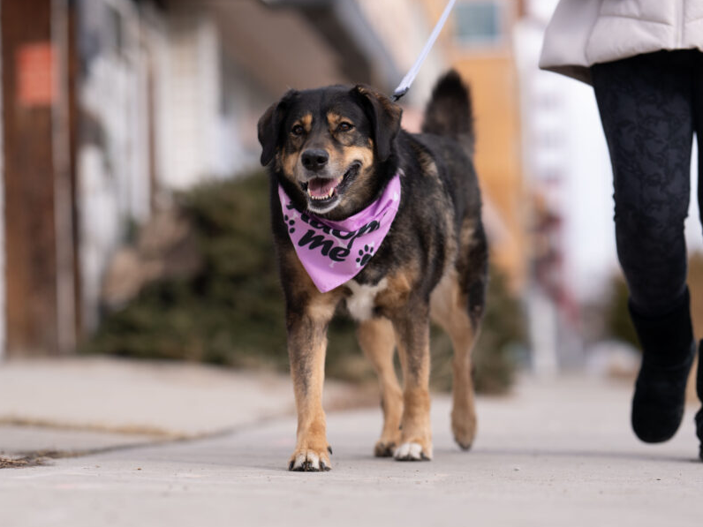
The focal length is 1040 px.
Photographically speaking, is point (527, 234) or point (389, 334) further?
point (527, 234)

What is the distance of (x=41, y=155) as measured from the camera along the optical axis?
327 inches

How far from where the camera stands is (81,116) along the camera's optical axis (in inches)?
340

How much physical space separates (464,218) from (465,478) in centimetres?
197

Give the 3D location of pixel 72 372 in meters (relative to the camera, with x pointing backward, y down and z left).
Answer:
(-7.41, 0.77, 1.98)

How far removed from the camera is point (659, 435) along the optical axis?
404cm

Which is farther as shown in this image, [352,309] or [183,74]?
[183,74]

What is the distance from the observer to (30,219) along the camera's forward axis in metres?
8.28

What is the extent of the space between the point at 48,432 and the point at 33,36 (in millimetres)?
4622

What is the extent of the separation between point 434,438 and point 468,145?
1494 millimetres

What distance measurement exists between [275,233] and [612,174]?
1282 millimetres

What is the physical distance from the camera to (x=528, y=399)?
974 centimetres

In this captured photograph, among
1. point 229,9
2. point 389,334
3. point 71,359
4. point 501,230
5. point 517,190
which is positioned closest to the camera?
point 389,334

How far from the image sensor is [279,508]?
223 centimetres

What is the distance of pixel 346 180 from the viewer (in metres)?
3.82

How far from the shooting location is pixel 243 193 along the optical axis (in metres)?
9.25

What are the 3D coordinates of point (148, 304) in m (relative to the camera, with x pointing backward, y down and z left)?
(-8.79, 0.34, 1.71)

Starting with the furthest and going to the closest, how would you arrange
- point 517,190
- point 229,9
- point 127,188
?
point 517,190 > point 229,9 > point 127,188

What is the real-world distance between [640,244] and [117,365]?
5.04 meters

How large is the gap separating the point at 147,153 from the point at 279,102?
747 centimetres

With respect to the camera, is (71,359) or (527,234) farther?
(527,234)

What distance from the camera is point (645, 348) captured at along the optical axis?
407 cm

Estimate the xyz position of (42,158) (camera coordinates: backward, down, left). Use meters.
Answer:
(-8.30, -0.84, 2.46)
